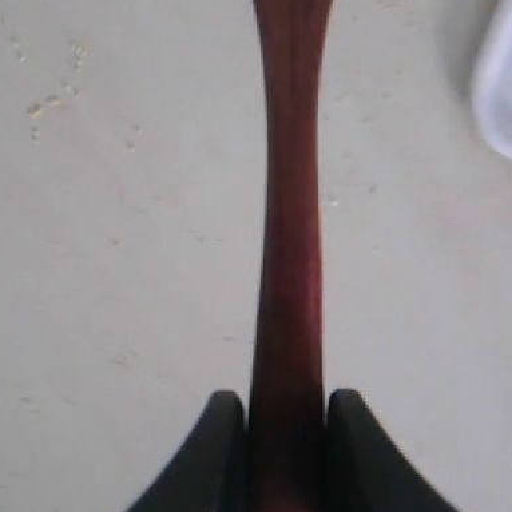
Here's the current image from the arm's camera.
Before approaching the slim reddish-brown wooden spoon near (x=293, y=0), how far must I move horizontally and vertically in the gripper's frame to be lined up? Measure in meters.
Right by 0.002 m and up by 0.074 m.
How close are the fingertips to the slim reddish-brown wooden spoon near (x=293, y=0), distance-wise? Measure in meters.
0.075 m.
